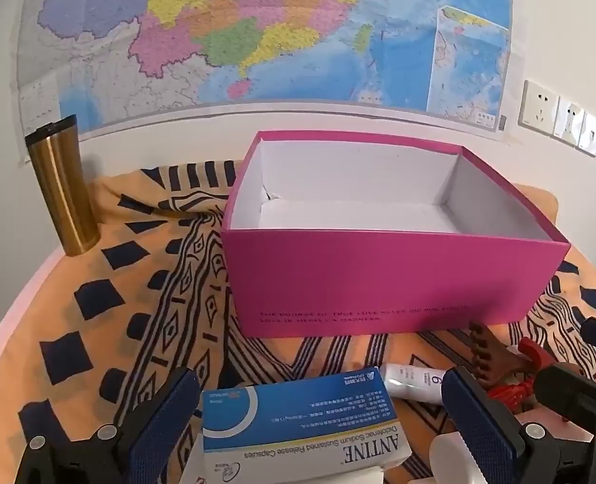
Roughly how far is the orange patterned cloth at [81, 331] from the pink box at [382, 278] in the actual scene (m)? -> approximately 0.286 m
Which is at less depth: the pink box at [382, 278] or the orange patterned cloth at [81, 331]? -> the pink box
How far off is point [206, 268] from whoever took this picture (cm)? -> approximately 30.8 cm
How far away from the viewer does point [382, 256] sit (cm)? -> approximately 18.3 cm
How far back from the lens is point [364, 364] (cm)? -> approximately 20.9 cm
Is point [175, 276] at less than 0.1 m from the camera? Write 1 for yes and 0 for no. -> 0
